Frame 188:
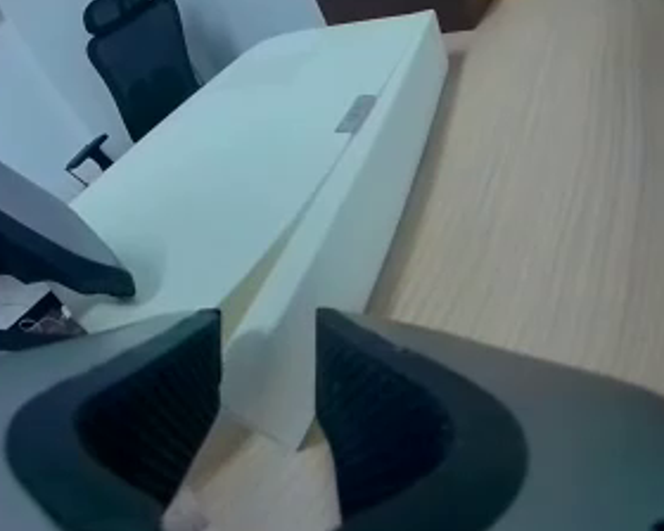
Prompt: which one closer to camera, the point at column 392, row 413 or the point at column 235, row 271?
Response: That would be the point at column 392, row 413.

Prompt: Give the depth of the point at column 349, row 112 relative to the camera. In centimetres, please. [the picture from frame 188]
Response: Looks like 18.2 centimeters.

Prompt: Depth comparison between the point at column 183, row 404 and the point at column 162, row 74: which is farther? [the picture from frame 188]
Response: The point at column 162, row 74 is more distant.

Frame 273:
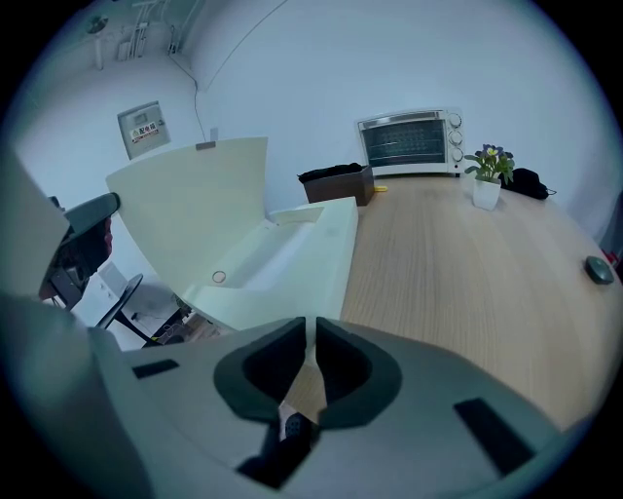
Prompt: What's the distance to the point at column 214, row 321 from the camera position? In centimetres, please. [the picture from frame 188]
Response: Roughly 10.8 centimeters.

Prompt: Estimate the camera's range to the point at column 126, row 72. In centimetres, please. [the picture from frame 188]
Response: Estimated at 117.6 centimeters.

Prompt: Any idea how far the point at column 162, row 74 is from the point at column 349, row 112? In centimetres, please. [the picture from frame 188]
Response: Approximately 137.9 centimeters.

